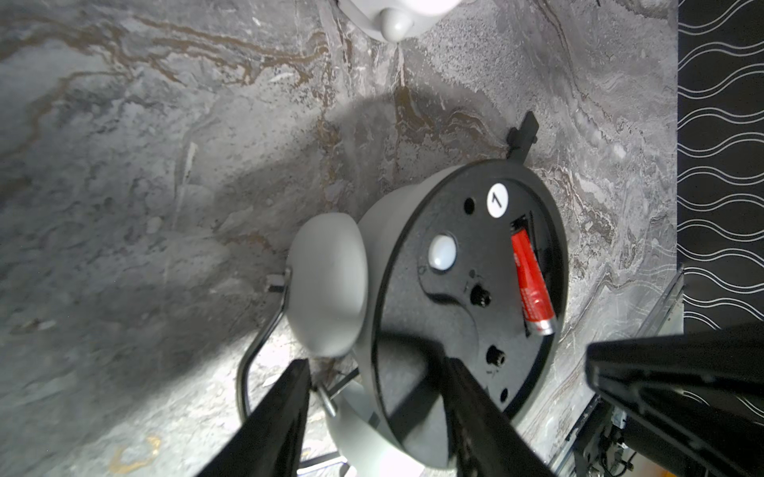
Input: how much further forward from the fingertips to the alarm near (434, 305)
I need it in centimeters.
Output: 0.9 cm
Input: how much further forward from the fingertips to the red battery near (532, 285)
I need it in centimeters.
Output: 3.0 cm
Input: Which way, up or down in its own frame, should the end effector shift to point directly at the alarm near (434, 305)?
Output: up
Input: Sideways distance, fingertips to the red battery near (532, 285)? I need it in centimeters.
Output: right by 6.7 cm
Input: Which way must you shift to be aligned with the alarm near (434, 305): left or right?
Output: right
